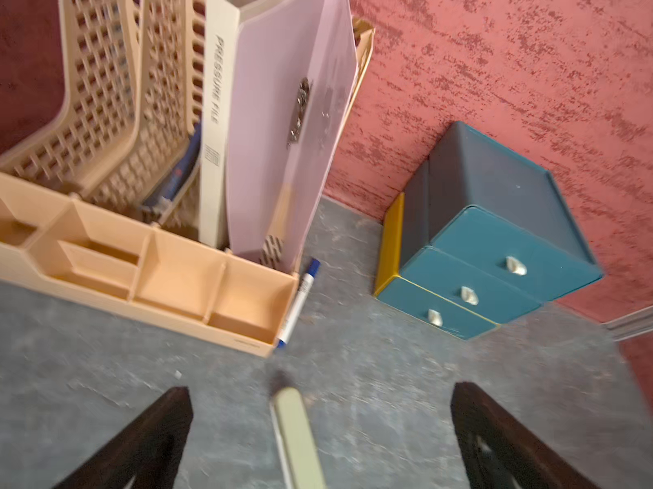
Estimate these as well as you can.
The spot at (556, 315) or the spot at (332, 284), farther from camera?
spot at (556, 315)
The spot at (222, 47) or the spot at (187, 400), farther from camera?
spot at (222, 47)
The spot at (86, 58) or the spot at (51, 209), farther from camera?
spot at (86, 58)
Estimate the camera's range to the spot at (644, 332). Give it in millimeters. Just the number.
675
